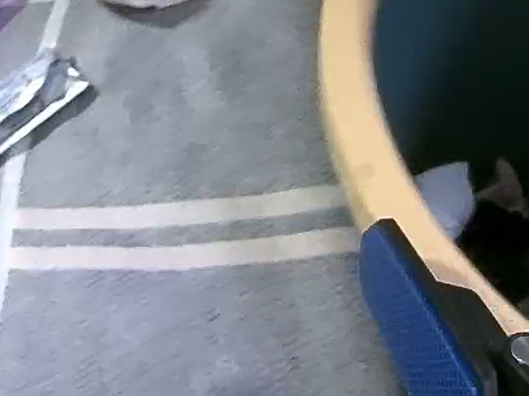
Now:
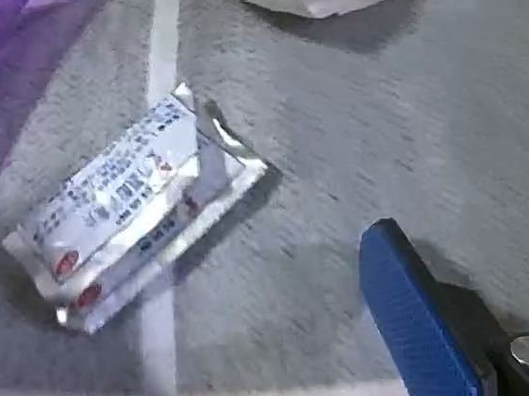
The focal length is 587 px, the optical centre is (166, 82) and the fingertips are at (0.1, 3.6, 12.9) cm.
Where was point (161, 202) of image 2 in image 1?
[23, 100]
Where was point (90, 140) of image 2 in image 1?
[0, 77]
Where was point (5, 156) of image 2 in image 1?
out of view
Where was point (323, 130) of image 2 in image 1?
[131, 69]
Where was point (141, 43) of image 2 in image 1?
[40, 27]
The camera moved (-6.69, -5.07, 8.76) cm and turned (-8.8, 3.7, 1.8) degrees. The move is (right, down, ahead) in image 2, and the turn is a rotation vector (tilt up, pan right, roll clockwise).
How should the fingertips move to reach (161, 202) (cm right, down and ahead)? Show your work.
In image 1: (23, 100)
Lens distortion: small
Corrected for the turn = (23, 100) rotated by (8.8, -3.7, -1.8) degrees = (-20, 14)
Parallax in y = 14 - 202 = -188 px
Pixels from centre = 14 - 82 = -68 px
Depth = (focal length * move down - pixels from centre * move ahead) / parallax = (587 * (-5.07) - (-68) * 8.76) / (-188) = (-2976.09 - (-595.68)) / (-188) = -2380.41 / (-188) = 12.7 cm
Right of the camera = (x - centre x) * depth / focal length = (161 - 166) * 12.7 / 587 = -0.1 cm
Down from the camera = (y - centre y) * depth / focal length = (202 - 82) * 12.7 / 587 = 2.6 cm
Offset = (right, down, depth) - fingertips = (-0.1, 2.6, 12.7) - (0.1, 3.6, 12.9) = (-0.2, -1.0, -0.2) cm
If I closed now, would that point be between the fingertips? maybe
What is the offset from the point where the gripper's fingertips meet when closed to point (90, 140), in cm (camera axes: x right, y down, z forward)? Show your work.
In image 1: (0, 77)
Lens distortion: small
Corrected for the turn = (0, 77) rotated by (8.8, -3.7, -1.8) degrees = (-46, -9)
Parallax in y = -9 - 140 = -149 px
Pixels from centre = -9 - 82 = -91 px
Depth = (focal length * move down - pixels from centre * move ahead) / parallax = (587 * (-5.07) - (-91) * 8.76) / (-149) = (-2976.09 - (-797.16)) / (-149) = -2178.93 / (-149) = 14.6 cm
Right of the camera = (x - centre x) * depth / focal length = (90 - 166) * 14.6 / 587 = -1.9 cm
Down from the camera = (y - centre y) * depth / focal length = (140 - 82) * 14.6 / 587 = 1.4 cm
Offset = (right, down, depth) - fingertips = (-1.9, 1.4, 14.6) - (0.1, 3.6, 12.9) = (-2.0, -2.2, 1.7) cm
If I closed now, would that point be between the fingertips? no
